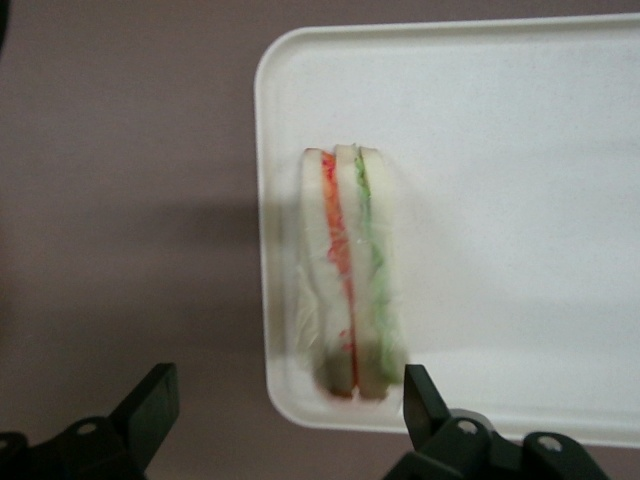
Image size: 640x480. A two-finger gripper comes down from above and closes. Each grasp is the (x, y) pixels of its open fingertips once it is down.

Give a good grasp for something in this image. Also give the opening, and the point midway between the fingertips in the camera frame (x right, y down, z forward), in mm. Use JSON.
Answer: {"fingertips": [[285, 258], [404, 257]], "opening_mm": 70, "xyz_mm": [12, 8, 229]}

